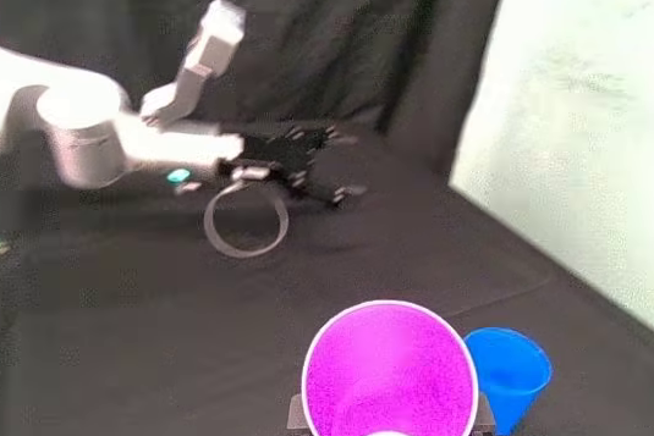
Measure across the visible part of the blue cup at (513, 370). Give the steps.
Real span ~ 6.6 cm
Opposite edges: (496, 327), (528, 408)
Span in the image = sqrt((528 - 496)**2 + (408 - 327)**2) = 87 px
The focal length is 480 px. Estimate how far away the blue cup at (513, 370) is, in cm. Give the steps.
Distance from the camera = focal length * real span / span in the image = 480 * 6.6 / 87 = 36.4 cm
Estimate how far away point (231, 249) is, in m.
0.55
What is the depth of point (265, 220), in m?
0.62
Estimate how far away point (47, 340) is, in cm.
41.0
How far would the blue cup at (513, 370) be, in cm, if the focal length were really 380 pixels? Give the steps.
Distance from the camera = focal length * real span / span in the image = 380 * 6.6 / 87 = 28.8 cm
